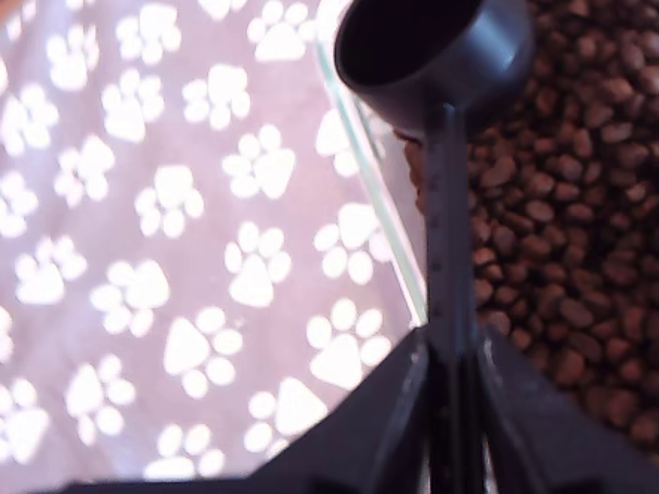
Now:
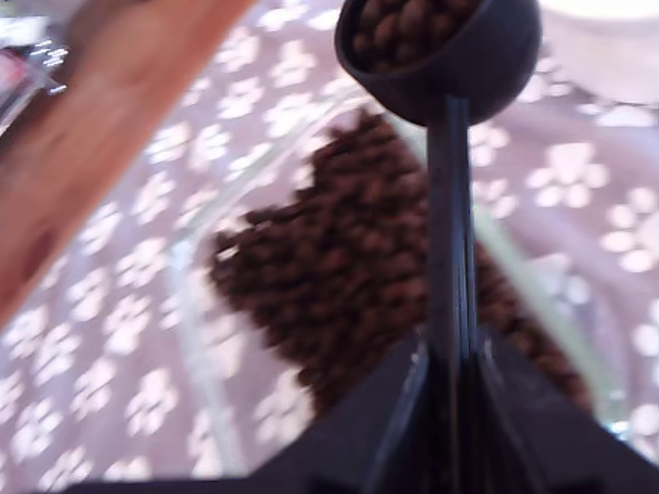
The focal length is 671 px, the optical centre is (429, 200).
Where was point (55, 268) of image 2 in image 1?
[19, 15]
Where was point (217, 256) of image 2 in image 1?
hidden
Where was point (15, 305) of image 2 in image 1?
out of view
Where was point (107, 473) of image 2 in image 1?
[116, 273]
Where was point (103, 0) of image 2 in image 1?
out of view
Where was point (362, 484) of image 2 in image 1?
on the gripper
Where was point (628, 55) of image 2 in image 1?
out of view
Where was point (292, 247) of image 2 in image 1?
hidden
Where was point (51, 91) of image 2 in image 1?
out of view
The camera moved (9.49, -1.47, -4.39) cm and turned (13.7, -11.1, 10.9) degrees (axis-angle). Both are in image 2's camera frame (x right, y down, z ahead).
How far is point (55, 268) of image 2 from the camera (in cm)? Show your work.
In image 1: (19, 15)
Lens distortion: small
Corrected for the turn = (19, 15) rotated by (-13.7, 11.1, -10.9) degrees = (177, 248)
Disparity in x = 177 - 55 = 122 px
Pixels from centre = 177 - 429 = -252 px
Depth = (focal length · move right - pixels from centre · move ahead) / disparity = (671 · 9.49 - (-252) · (-4.39)) / 122 = (6367.79 - 1106.28) / 122 = 5261.51 / 122 = 43.1 cm
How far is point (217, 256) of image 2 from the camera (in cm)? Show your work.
In image 1: hidden, so can't triangulate
Estimated depth ≈ 28.9 cm
